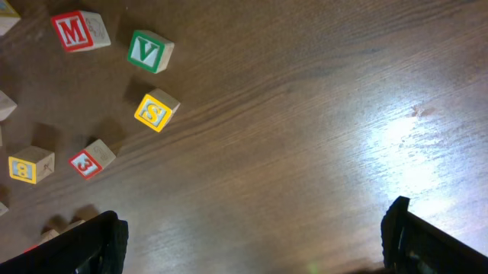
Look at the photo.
(1) Say whether the arm needs to shift left or right to align with the yellow-faced cube near (158, 106).
Solution: Should be left.
(2) Say whether the arm needs to shift left or right to align with the green-faced cube near (151, 49).
Solution: Should be left.
